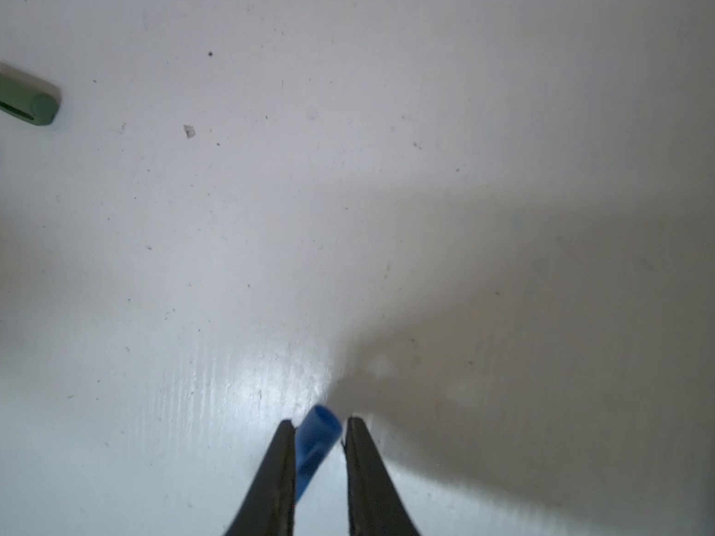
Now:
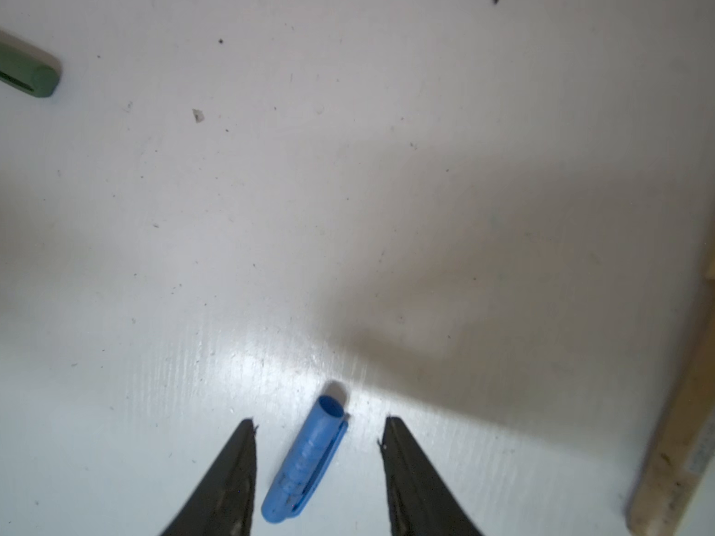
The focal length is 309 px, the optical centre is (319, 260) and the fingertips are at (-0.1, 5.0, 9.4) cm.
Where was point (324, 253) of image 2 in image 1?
[323, 270]
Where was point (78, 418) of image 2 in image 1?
[74, 455]
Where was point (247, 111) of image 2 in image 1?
[238, 122]
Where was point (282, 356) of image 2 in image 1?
[281, 386]
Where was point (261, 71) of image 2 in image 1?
[251, 80]
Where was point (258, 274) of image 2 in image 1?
[253, 295]
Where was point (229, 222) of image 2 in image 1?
[222, 240]
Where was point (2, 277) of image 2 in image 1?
[5, 306]
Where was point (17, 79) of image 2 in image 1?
[18, 109]
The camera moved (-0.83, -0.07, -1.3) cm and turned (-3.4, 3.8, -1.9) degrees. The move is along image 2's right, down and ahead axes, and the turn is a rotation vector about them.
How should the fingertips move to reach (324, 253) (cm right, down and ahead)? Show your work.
In image 1: (323, 270)
Lens distortion: small
Without the rotation = (323, 270) rotated by (3.4, -3.8, 1.9) degrees = (302, 251)
Disparity in x = 302 - 324 = -22 px
Pixels from centre = 302 - 319 = -17 px
Depth = (focal length × move right - pixels from centre × move ahead) / disparity = (309 × (-0.83) - (-17) × (-1.3)) / (-22) = (-256.47 - 22.1) / (-22) = -278.57 / (-22) = 12.7 cm
Right of the camera = (x - centre x) × depth / focal length = (324 - 319) × 12.7 / 309 = 0.2 cm
Down from the camera = (y - centre y) × depth / focal length = (253 - 260) × 12.7 / 309 = -0.3 cm
From the fingertips = (right, down, depth) - fingertips = (0.2, -0.3, 12.7) - (-0.1, 5.0, 9.4) = (0.3, -5.3, 3.3) cm
Is that point where the fingertips would close? no
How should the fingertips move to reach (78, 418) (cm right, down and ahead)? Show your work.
In image 1: (74, 455)
Lens distortion: small
Without the rotation = (74, 455) rotated by (3.4, -3.8, 1.9) degrees = (42, 432)
Disparity in x = 42 - 78 = -36 px
Pixels from centre = 42 - 319 = -277 px
Depth = (focal length × move right - pixels from centre × move ahead) / disparity = (309 × (-0.83) - (-277) × (-1.3)) / (-36) = (-256.47 - 360.1) / (-36) = -616.57 / (-36) = 17.1 cm
Right of the camera ≈ -13.5 cm
Down from the camera ≈ 8.2 cm
From the fingertips = (right, down, depth) - fingertips = (-13.5, 8.2, 17.1) - (-0.1, 5.0, 9.4) = (-13.4, 3.2, 7.7) cm
Is that point where the fingertips would close? no
